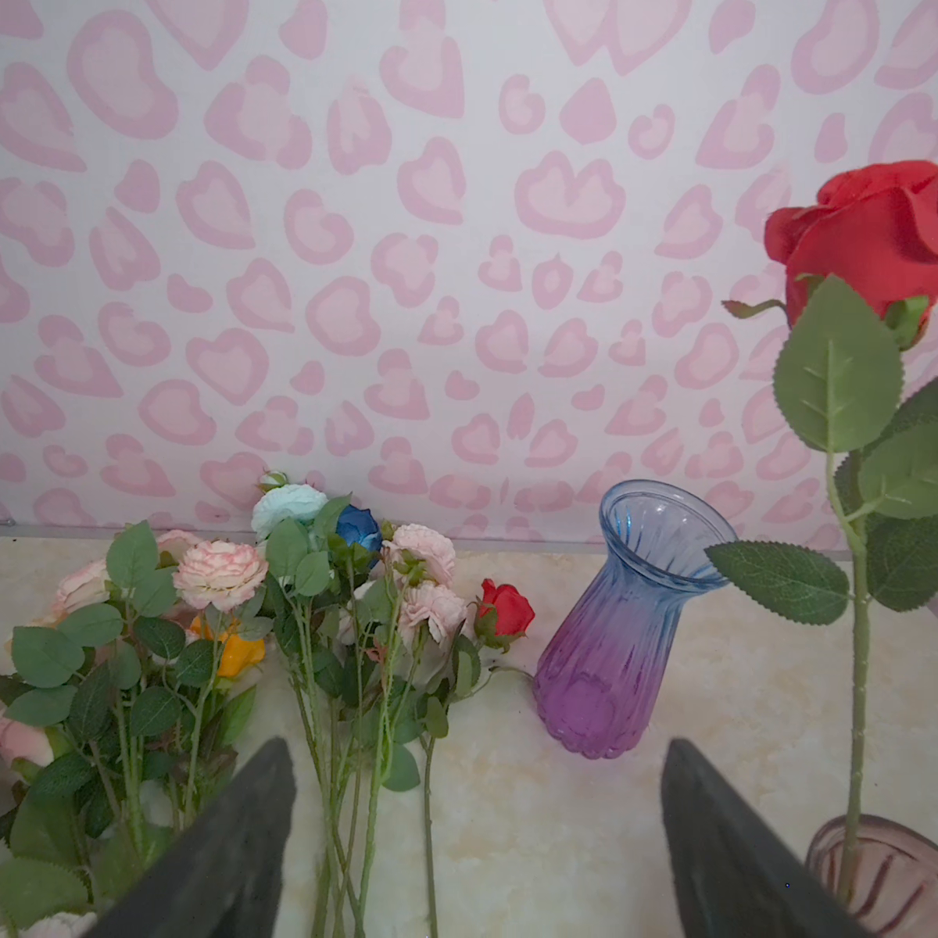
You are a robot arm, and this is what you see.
Query: If the blue vase at column 599, row 675 were packed so it is in the same image column as the red rose at column 880, row 232, would that mean pushing it right? Return JSON.
Result: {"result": "yes"}
Query: If motion from the red rose at column 880, row 232's position to the blue vase at column 599, row 675's position continued one more equal step, would it end up to the left or right of the blue vase at column 599, row 675? Return JSON.
Result: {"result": "left"}
Query: Imagine walking toward the camera from a point far beyond both objects along its line of sight. Which would you reach first, the blue vase at column 599, row 675 or the red rose at column 880, row 232? Return JSON.
Result: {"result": "the blue vase"}
